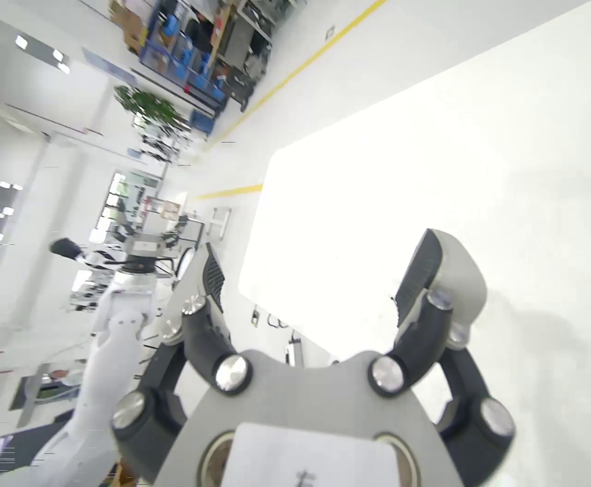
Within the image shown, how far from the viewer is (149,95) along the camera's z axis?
4.199 meters

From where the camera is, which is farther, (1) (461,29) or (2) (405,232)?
(1) (461,29)

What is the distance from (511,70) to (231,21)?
429.3 centimetres

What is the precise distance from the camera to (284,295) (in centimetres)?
58.9

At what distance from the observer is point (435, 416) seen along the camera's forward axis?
0.285 m

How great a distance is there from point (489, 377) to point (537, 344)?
0.225 feet

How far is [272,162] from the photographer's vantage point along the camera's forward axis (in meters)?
0.836

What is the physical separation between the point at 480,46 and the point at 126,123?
733.2 cm

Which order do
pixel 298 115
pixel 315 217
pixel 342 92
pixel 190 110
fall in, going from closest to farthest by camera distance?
1. pixel 315 217
2. pixel 342 92
3. pixel 298 115
4. pixel 190 110

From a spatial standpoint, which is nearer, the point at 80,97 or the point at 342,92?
the point at 342,92

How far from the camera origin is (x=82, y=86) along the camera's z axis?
15.405ft

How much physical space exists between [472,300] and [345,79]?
2.208 m

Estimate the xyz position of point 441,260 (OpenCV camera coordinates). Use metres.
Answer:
(0.052, 0.013, 0.083)

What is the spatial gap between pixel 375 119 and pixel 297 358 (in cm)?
139.7

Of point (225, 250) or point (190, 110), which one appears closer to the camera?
point (225, 250)

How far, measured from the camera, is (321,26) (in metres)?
2.330

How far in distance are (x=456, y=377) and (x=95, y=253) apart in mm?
3215

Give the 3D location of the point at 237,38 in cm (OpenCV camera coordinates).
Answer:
(-118.5, -296.2, 321.8)

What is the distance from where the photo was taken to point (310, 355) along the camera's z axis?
1.294 meters

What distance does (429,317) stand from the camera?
0.071 meters

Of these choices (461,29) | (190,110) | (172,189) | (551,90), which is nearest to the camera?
(551,90)

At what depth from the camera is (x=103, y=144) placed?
17.087ft

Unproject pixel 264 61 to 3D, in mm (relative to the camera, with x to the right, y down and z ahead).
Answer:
(-798, -2715, 3344)
